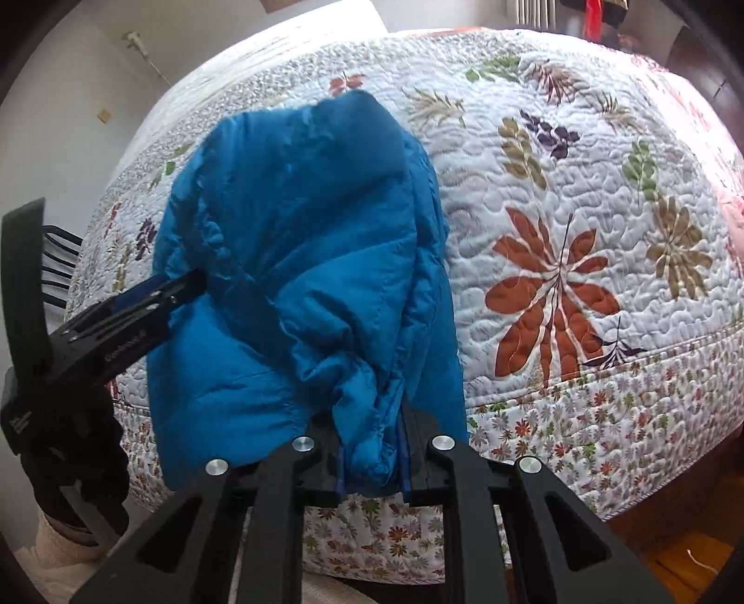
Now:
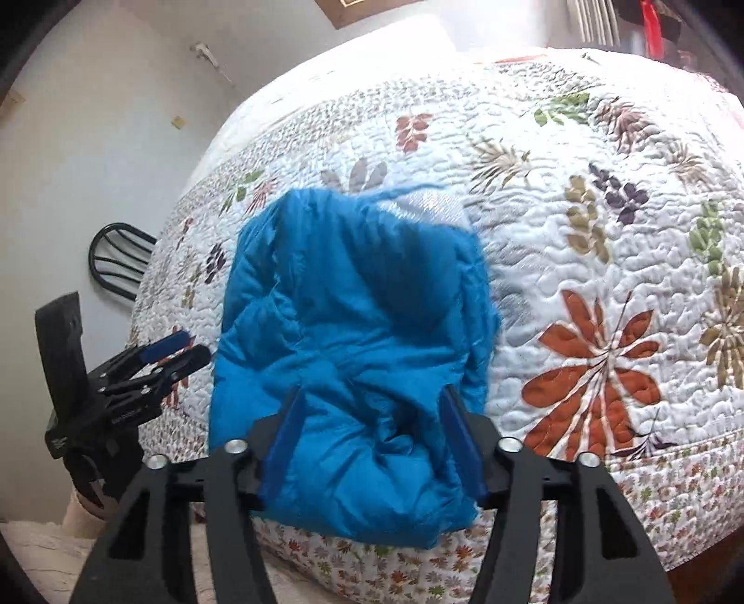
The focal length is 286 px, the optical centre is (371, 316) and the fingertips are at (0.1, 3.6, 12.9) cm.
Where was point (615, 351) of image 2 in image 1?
[566, 267]
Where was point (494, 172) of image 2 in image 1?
[430, 114]
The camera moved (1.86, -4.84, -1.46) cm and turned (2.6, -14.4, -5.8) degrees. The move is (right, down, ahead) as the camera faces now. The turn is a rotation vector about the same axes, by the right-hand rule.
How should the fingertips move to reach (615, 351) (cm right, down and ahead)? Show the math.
Match in image 1: (566, 267)
Lens distortion: too large to triangulate
Estimated depth ≈ 18.7 cm
Right of the camera ≈ 22.1 cm
Down from the camera ≈ 3.2 cm
Offset = (right, down, depth) − fingertips = (22.1, 3.2, 18.7) − (0.1, 3.6, 12.9) = (22.0, -0.4, 5.8) cm
Between the fingers? no
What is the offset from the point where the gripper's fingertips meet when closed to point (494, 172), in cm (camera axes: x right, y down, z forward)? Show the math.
Match in image 1: (430, 114)
Lens distortion: too large to triangulate
Estimated depth ≈ 24.4 cm
Right of the camera ≈ 12.5 cm
Down from the camera ≈ -14.6 cm
Offset = (right, down, depth) − fingertips = (12.5, -14.6, 24.4) − (0.1, 3.6, 12.9) = (12.4, -18.2, 11.5) cm
Between the fingers? no
